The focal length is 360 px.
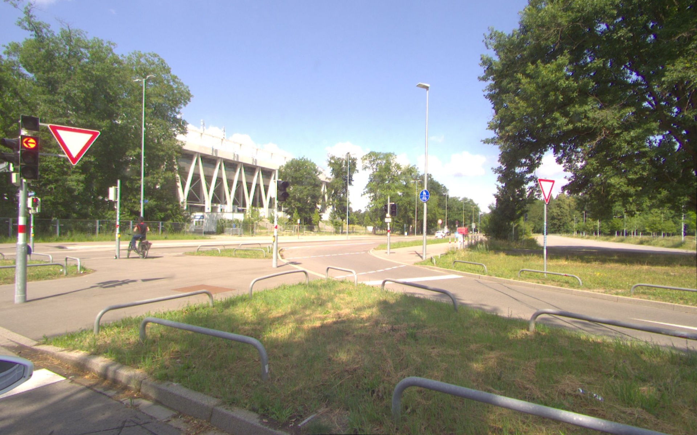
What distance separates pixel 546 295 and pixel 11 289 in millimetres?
12544

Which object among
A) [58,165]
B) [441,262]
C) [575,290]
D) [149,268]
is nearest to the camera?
[575,290]

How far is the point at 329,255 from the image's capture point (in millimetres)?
20426

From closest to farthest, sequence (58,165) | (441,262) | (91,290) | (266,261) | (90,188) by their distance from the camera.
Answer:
(91,290) → (266,261) → (441,262) → (58,165) → (90,188)

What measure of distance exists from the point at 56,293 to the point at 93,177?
134ft

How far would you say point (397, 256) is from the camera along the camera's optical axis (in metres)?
20.8

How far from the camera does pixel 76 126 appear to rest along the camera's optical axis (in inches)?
297

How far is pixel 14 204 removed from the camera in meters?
34.9

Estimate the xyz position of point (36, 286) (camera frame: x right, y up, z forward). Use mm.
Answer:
(-7401, -1431, 8441)

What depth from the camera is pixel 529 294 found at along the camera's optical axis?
8829mm

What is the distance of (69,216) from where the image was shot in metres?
45.1

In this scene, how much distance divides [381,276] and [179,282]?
5.90 metres

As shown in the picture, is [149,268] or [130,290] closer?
[130,290]

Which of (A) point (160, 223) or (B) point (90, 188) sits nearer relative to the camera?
(B) point (90, 188)

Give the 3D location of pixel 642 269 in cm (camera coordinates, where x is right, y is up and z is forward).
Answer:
(1119, -167, 1361)

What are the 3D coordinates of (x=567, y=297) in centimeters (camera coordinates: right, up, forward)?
(534, -172, 869)

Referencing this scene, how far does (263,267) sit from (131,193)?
38656mm

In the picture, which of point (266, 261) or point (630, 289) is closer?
point (630, 289)

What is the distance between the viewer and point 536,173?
695 inches

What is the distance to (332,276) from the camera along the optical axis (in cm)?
1107

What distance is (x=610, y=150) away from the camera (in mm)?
14593

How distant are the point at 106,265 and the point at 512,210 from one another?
30802 millimetres

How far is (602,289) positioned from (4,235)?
4110cm
